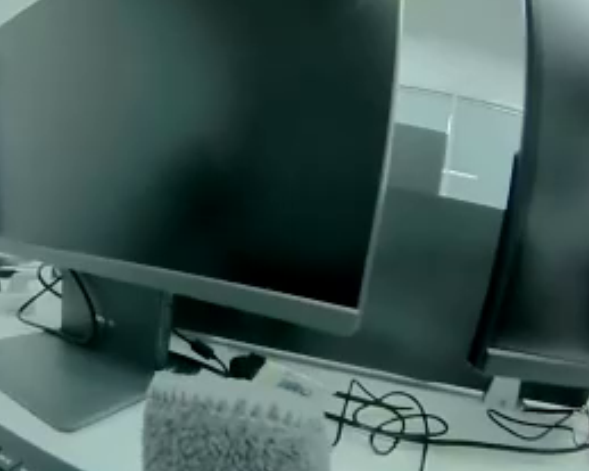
<question>distance from camera to the spot at pixel (376, 417)? (in m)</question>
<answer>0.318 m.</answer>
<question>Say how far the spot at pixel (126, 296) is from the spot at pixel (376, 417). (in m)</question>
<answer>0.290 m.</answer>
<question>From the camera's point of view, how much farther is the spot at pixel (483, 35) than the spot at pixel (342, 344)? (in m)</question>
<answer>2.259 m.</answer>
